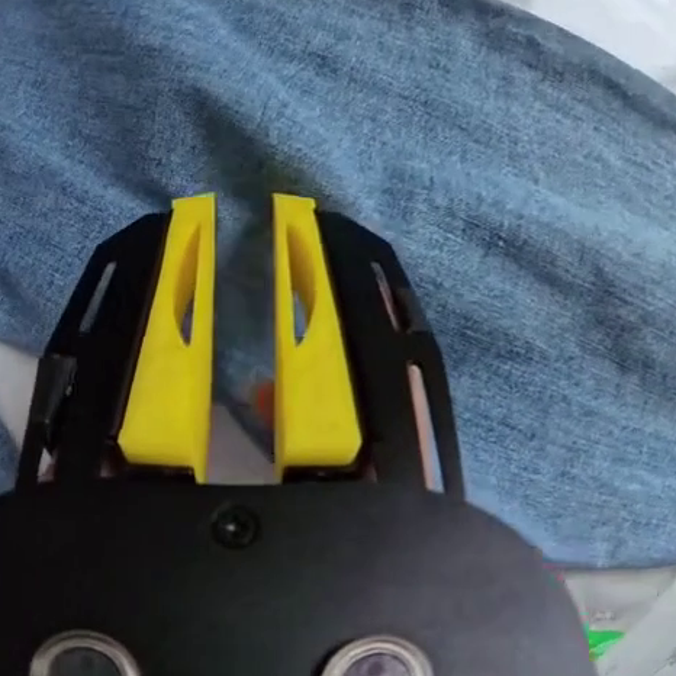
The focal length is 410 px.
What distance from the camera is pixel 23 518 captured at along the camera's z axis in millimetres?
46

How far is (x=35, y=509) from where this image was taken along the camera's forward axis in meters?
0.047

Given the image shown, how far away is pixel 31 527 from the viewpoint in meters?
0.046

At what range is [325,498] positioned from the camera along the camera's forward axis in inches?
2.34

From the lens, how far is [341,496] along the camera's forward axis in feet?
0.197

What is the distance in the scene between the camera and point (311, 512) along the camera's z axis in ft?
0.188

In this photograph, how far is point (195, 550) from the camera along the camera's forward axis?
51 millimetres
